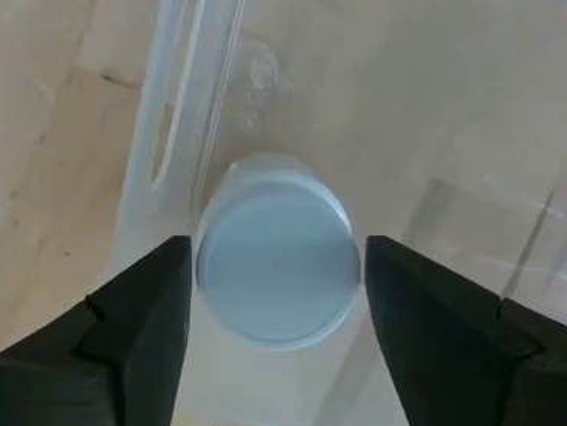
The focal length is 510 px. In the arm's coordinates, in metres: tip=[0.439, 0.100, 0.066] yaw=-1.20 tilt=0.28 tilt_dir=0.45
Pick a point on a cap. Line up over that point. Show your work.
Cap: pixel (276, 270)
Going straight down, the gripper lands at: (289, 265)
Error right in the image ≈ -0.004 m
Error up in the image ≈ 0.004 m
Image right, in the arm's axes = (cos(yaw), sin(yaw)) = (cos(-1.20), sin(-1.20)) = (0.362, -0.932)
Image up, in the arm's axes = (-sin(yaw), cos(yaw)) = (0.932, 0.362)
Move = error right · image right + error up · image up = -0.004 · (0.362, -0.932) + 0.004 · (0.932, 0.362) = (0.002, 0.005) m
New position = tip + move = (0.439, 0.100) + (0.002, 0.005) = (0.441, 0.105) m
Distance to move = √(0.002² + 0.005²) = 0.005 m
Lined up already (within 0.02 m)? 0.005 < 0.02, so yes
